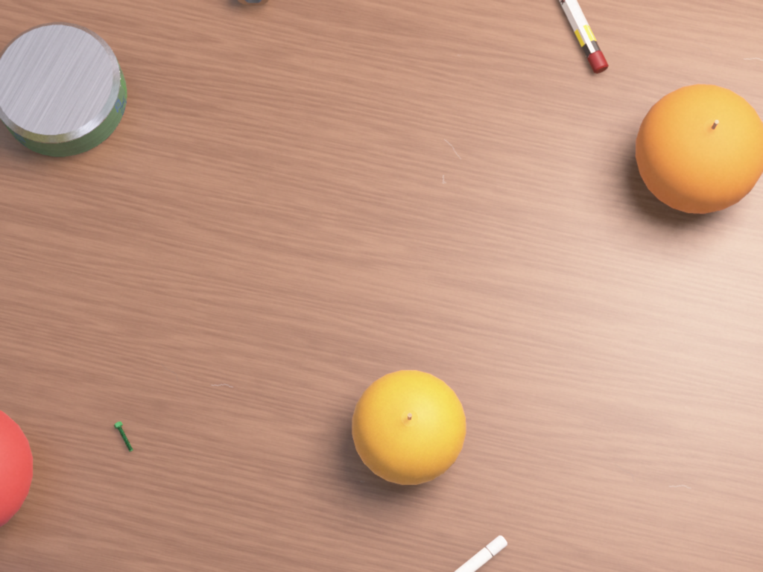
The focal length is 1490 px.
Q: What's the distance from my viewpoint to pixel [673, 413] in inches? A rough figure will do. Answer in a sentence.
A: The scene depth at pixel [673, 413] is 37 inches.
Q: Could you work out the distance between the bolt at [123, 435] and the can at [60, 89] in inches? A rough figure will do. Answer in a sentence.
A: The Euclidean distance from the bolt at [123, 435] to the can at [60, 89] measures 9 inches.
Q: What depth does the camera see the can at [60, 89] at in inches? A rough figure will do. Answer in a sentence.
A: Measured from the camera, the can at [60, 89] is 38 inches away.
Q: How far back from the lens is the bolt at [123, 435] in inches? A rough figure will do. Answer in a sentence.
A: From the viewpoint of this photo, the bolt at [123, 435] is 37 inches away.
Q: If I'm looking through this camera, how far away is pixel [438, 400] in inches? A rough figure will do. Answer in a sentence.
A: Seen from the camera, pixel [438, 400] lies at a depth of 35 inches.
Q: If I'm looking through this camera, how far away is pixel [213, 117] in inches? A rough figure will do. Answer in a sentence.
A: Pixel [213, 117] has a depth from the camera of 39 inches.
